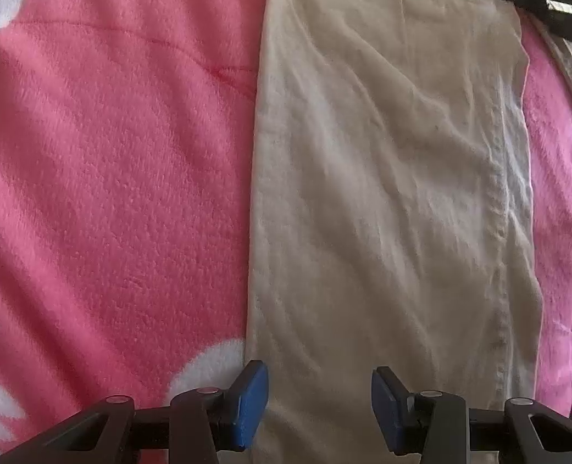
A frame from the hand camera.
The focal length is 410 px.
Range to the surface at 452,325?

204 mm

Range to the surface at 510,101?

288 mm

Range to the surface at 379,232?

200 mm

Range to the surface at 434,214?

218 mm

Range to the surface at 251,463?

147 mm

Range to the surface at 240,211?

177 mm

